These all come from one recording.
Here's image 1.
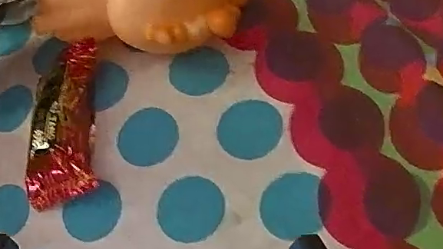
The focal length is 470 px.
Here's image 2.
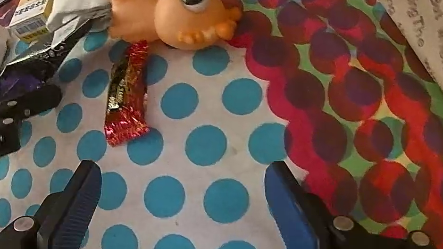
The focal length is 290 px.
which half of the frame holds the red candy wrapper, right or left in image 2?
left

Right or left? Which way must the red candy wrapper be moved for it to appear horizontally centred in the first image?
right

